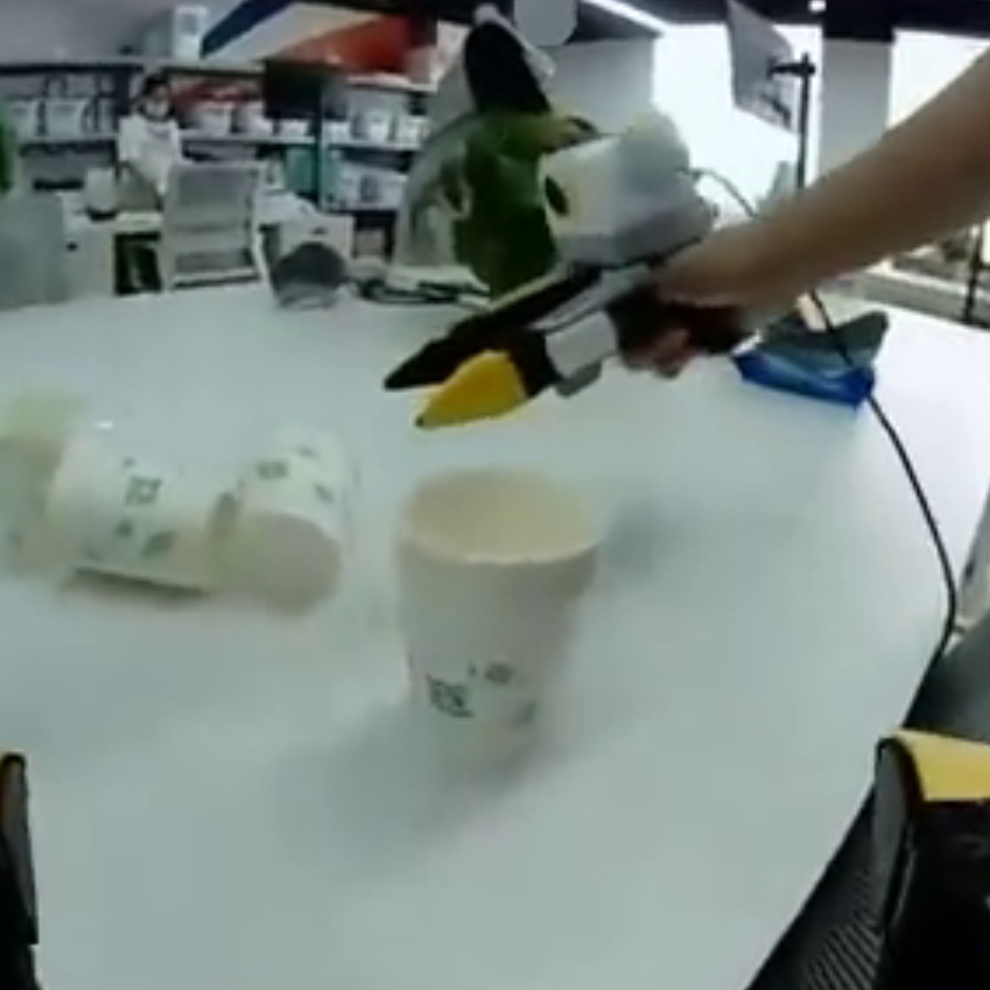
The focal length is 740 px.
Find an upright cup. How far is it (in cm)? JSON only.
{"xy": [488, 596], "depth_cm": 22.4}
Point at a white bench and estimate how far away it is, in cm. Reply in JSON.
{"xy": [365, 974], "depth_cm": 16.9}
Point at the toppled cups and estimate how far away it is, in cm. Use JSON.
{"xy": [152, 508], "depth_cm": 33.3}
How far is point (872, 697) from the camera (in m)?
0.291
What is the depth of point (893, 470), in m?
0.581
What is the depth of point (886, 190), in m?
0.339
